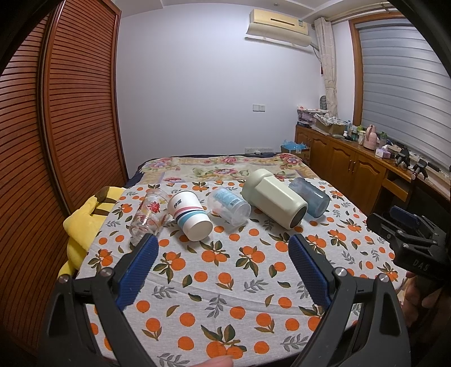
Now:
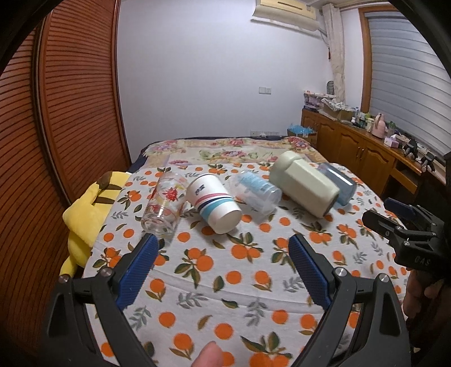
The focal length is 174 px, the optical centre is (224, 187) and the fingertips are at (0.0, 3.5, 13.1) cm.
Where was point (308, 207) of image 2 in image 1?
[277, 220]
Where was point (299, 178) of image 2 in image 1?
[267, 193]
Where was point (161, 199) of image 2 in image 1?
[146, 211]
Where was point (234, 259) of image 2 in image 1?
[203, 262]
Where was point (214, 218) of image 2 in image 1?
[187, 227]
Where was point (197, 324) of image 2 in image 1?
[166, 311]
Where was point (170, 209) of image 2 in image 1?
[153, 219]
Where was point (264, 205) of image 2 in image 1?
[233, 217]
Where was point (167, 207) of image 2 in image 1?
[150, 217]
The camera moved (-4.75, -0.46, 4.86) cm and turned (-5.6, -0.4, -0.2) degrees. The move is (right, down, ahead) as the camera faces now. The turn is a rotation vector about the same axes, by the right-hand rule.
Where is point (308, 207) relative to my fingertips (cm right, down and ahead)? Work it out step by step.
Match in image 1: (277, 220)
Lens distortion: too large to triangulate
Depth ≈ 29.1 cm
Right of the camera ≈ 15.6 cm
Down from the camera ≈ 3.7 cm
Offset = (right, down, depth) - fingertips = (15.6, 3.7, 29.1) - (0.0, 3.5, 13.1) = (15.6, 0.2, 16.0) cm
Between the fingers? no
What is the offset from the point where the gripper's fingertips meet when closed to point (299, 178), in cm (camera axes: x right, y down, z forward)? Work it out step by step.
Match in image 1: (267, 193)
Lens distortion: too large to triangulate
Depth ≈ 29.7 cm
Right of the camera ≈ 13.9 cm
Down from the camera ≈ -1.7 cm
Offset = (right, down, depth) - fingertips = (13.9, -1.7, 29.7) - (0.0, 3.5, 13.1) = (13.9, -5.2, 16.6) cm
Between the fingers? no
